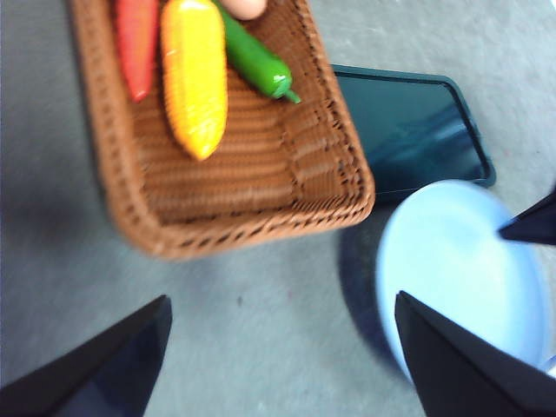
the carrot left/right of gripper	Left
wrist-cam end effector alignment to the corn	0.066 metres to the left and 0.063 metres up
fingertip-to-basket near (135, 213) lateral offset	0.085 metres to the left
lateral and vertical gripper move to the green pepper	0.027 metres to the left and 0.072 metres up
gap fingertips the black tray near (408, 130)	0.397 metres
